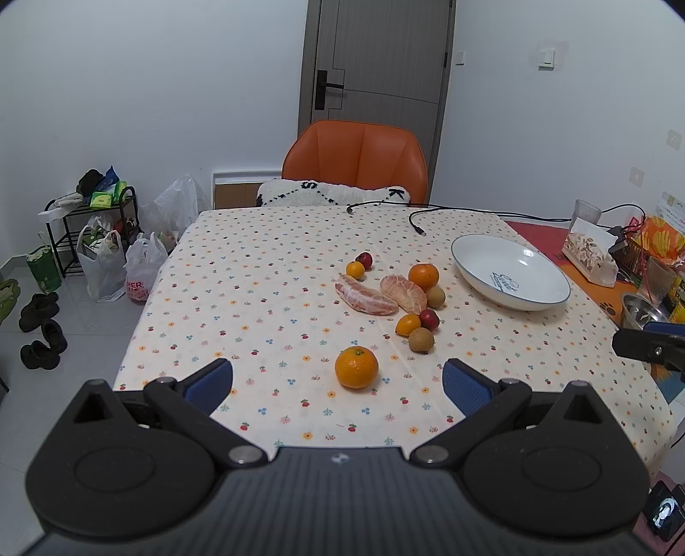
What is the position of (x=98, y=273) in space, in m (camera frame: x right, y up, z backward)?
(-1.290, 0.063, -1.349)

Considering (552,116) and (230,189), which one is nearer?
(552,116)

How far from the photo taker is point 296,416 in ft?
0.826

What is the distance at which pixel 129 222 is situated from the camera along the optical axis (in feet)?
5.069

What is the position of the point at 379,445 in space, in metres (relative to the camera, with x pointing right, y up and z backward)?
(0.032, -0.128, -0.233)

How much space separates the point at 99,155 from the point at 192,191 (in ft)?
2.478

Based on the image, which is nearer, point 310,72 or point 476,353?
point 476,353

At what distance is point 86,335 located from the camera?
49.04 inches

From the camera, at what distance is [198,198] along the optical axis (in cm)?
154.8

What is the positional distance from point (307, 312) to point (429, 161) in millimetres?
1835

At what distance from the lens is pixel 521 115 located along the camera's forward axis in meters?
1.099

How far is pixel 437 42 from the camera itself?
1.446m

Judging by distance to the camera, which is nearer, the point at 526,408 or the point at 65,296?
the point at 526,408

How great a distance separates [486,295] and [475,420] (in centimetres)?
36.9

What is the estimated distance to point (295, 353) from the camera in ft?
1.031

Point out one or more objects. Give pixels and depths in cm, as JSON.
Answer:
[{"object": "flower-dotted cream tablecloth", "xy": [265, 299], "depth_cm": 38.3}, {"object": "round orange mandarin", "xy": [356, 368], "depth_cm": 26.8}]

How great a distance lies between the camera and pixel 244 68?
1.382 meters

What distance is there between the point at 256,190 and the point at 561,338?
1.661 m
